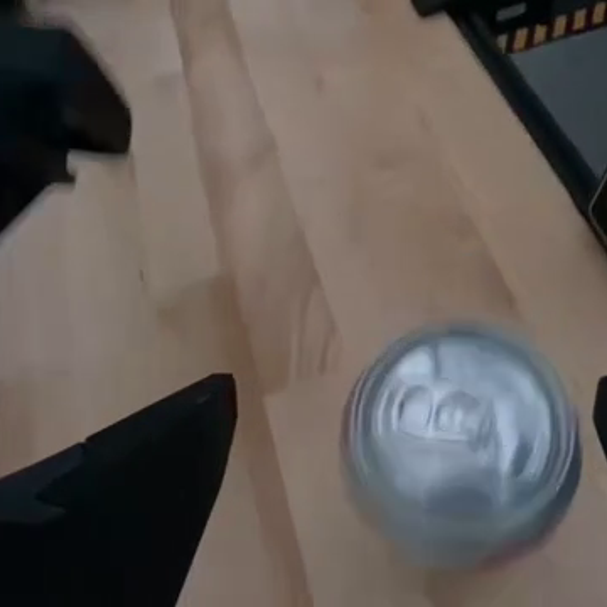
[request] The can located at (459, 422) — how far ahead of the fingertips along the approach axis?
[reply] 22mm.
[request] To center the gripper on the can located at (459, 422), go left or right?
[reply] Right.
